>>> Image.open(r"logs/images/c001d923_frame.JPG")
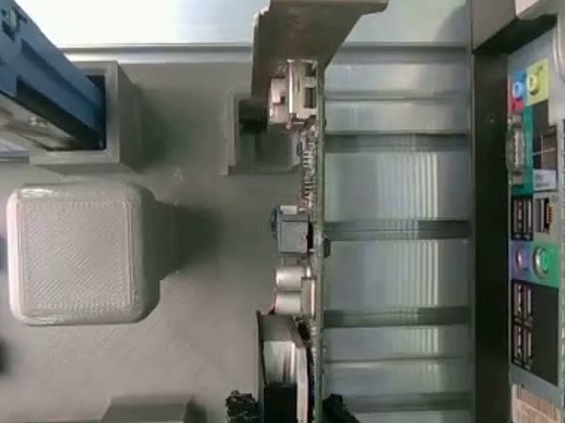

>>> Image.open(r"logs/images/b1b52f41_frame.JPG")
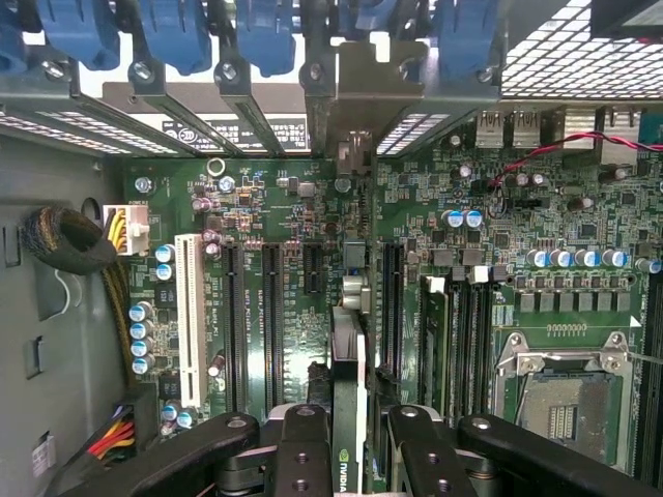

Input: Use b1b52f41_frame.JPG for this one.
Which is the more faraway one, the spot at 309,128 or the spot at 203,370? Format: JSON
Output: {"value": "spot at 203,370"}
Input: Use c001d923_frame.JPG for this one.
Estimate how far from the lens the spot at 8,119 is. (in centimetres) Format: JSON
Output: {"value_cm": 16}
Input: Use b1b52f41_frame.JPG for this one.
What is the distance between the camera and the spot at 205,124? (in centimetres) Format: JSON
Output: {"value_cm": 14}
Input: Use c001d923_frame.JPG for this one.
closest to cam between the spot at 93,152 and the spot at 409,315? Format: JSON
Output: {"value": "spot at 93,152"}
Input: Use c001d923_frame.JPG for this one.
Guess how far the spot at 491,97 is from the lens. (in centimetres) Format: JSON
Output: {"value_cm": 26}
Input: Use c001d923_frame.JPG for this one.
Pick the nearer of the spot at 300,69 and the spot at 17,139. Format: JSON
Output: {"value": "spot at 300,69"}
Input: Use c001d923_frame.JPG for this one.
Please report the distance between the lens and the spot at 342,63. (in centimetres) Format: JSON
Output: {"value_cm": 27}
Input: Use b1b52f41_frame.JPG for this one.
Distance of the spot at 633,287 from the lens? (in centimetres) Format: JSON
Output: {"value_cm": 22}
